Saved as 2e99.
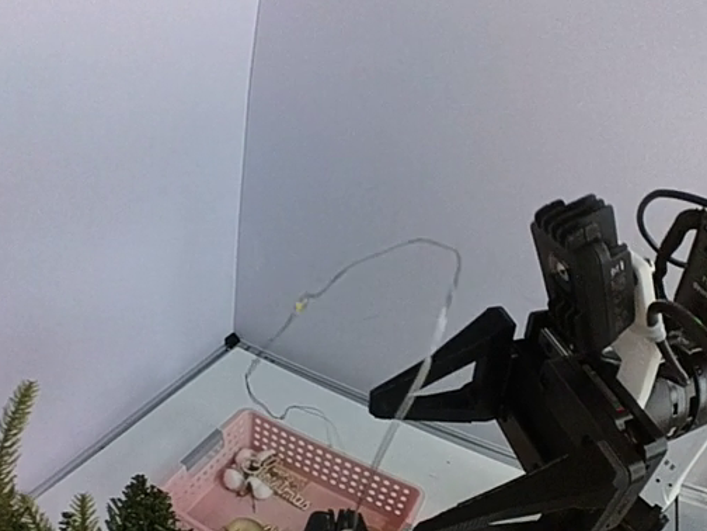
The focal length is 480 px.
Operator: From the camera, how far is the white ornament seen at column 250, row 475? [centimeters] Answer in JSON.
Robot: {"estimate_cm": 62.7}
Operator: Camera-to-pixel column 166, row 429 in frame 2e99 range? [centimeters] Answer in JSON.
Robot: {"estimate_cm": 70.3}
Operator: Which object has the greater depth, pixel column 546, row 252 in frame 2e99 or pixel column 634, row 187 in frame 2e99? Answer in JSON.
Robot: {"estimate": "pixel column 634, row 187 in frame 2e99"}
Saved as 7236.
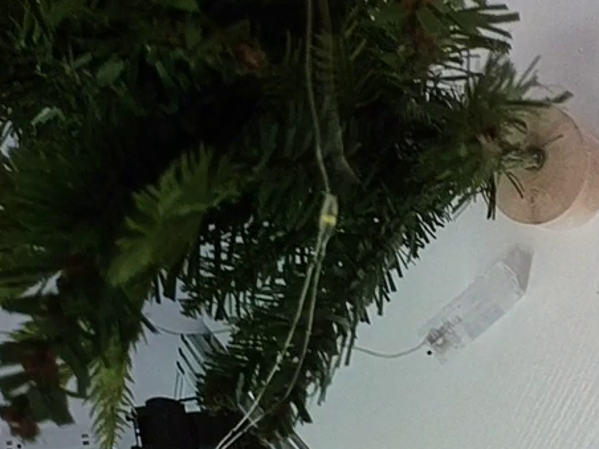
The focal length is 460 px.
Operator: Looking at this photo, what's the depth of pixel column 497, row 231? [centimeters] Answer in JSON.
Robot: {"estimate_cm": 32.4}
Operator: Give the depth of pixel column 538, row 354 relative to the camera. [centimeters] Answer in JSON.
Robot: {"estimate_cm": 28.4}
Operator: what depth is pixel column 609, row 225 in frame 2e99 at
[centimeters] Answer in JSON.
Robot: {"estimate_cm": 14.7}
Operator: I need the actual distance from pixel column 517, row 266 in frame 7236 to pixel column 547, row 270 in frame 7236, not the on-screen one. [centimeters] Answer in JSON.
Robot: {"estimate_cm": 2.6}
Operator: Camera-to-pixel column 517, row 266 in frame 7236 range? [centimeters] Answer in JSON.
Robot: {"estimate_cm": 30.8}
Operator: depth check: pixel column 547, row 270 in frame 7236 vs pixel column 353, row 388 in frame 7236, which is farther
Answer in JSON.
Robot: {"estimate": "pixel column 353, row 388 in frame 7236"}
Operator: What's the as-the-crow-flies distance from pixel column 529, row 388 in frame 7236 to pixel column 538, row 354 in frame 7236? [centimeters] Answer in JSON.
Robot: {"estimate_cm": 2.6}
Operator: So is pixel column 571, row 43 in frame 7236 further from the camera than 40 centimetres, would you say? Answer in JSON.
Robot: {"estimate": false}
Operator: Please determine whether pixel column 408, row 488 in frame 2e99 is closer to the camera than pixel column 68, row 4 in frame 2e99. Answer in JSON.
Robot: {"estimate": false}
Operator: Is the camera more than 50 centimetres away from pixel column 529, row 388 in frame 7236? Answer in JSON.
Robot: {"estimate": false}
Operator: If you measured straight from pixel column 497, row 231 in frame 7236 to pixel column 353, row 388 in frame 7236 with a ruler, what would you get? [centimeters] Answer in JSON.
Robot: {"estimate_cm": 21.9}
